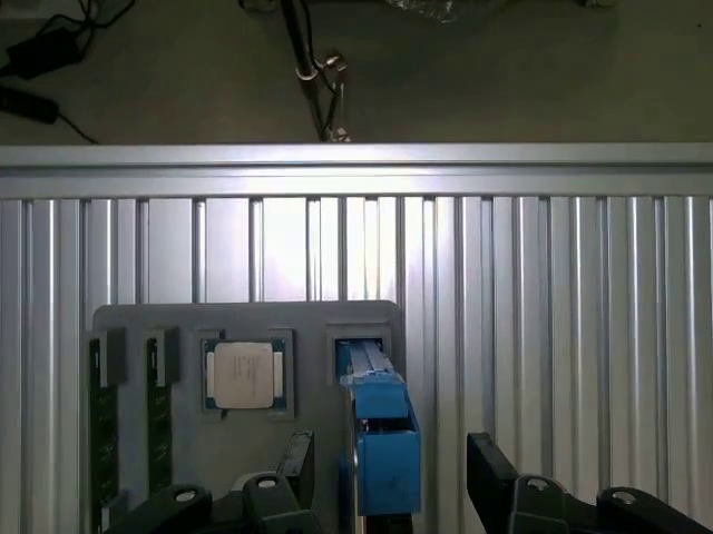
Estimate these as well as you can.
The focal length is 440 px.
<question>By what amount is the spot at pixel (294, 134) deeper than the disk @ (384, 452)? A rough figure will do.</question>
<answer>100 centimeters</answer>
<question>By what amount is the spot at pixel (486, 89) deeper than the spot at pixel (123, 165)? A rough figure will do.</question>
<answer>83 centimeters</answer>
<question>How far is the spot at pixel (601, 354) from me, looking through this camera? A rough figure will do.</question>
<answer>30 centimeters</answer>
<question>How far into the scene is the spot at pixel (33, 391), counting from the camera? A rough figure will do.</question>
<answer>30 centimeters</answer>
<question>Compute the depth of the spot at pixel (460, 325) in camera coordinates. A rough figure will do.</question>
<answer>30 centimeters</answer>
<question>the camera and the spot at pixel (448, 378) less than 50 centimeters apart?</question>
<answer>yep</answer>
